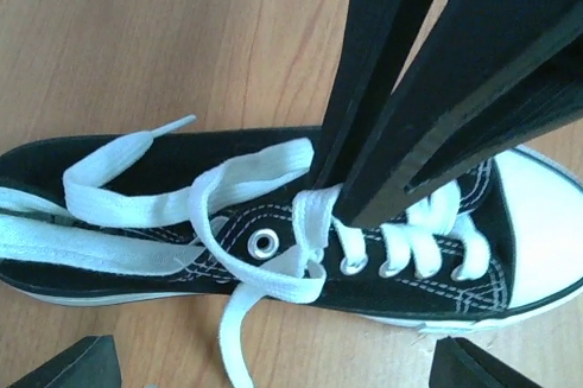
The shoe located at [93, 220] right of hand?
A: No
B: Yes

A

gripper stays still: does the toe cap located at [557, 223] need to go right to line up with it?
A: Yes
B: No

B

Looking at this image, is the shoe located at [93, 220] placed to the right or the left of the metal eyelet located at [265, 241]?
A: left
B: right

A

